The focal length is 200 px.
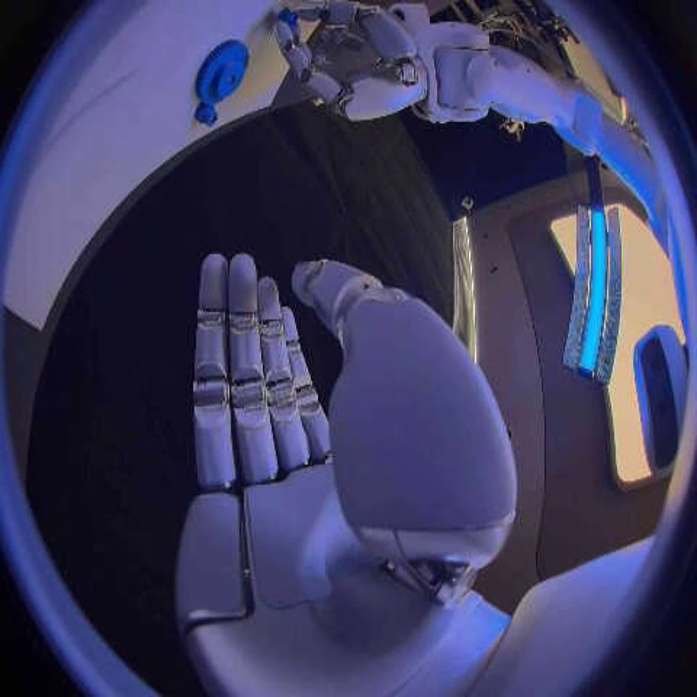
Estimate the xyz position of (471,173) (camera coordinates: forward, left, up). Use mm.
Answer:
(1933, -1728, 1896)

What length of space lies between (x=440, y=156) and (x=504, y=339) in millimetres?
2044

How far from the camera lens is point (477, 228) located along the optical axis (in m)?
2.171

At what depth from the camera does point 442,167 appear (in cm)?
204.9

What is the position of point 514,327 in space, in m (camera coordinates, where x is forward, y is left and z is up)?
(1.487, -1.672, 0.154)

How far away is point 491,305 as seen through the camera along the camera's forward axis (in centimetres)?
176.1

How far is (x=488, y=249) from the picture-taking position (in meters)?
1.953

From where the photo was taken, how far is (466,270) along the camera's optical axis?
7.025 ft

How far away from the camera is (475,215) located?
2.240 metres

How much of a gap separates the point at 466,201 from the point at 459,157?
0.540 m

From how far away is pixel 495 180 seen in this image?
1817 millimetres

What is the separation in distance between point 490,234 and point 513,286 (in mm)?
770

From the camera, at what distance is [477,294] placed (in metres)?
1.944

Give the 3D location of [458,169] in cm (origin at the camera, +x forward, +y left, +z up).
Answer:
(197.9, -155.0, 194.3)

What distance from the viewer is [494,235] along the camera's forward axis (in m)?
1.920
